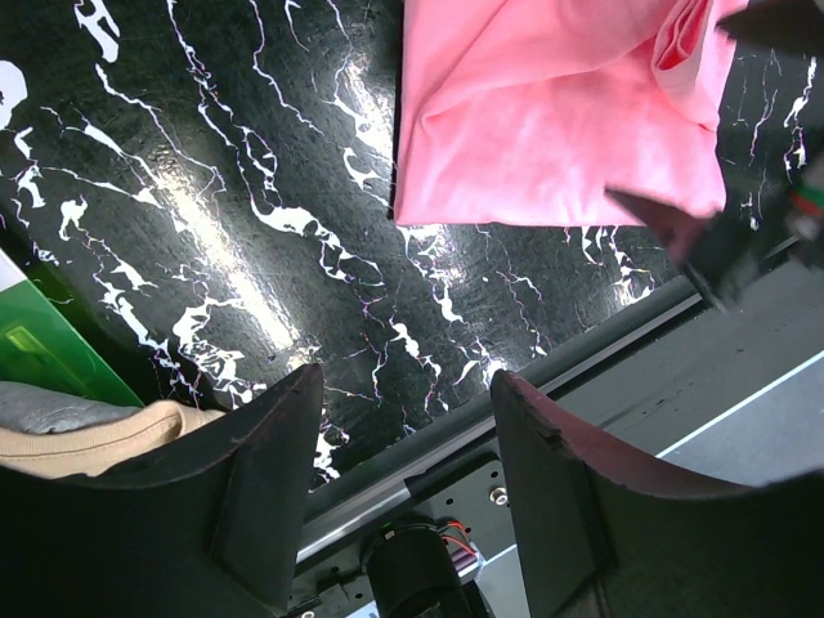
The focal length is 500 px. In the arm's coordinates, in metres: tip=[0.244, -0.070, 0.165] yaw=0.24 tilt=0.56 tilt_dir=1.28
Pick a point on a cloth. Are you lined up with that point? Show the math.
Cloth: pixel (538, 102)
Where the gripper would land: (326, 247)
Error right in the picture ≈ 0.119 m
Error up in the picture ≈ 0.080 m
Picture right, in the arm's axes = (cos(yaw), sin(yaw)) = (cos(0.24), sin(0.24)) = (0.971, 0.238)
Picture up, in the arm's axes = (-sin(yaw), cos(yaw)) = (-0.238, 0.971)
Move = error right × picture right + error up × picture up = 0.119 × (0.971, 0.238) + 0.080 × (-0.238, 0.971) = (0.097, 0.106) m
Target = tip + move = (0.244, -0.070) + (0.097, 0.106) = (0.341, 0.036) m
Distance to move = √(0.097² + 0.106²) = 0.144 m
Lined up (within 0.02 m)? 0.144 ≥ 0.02, so no
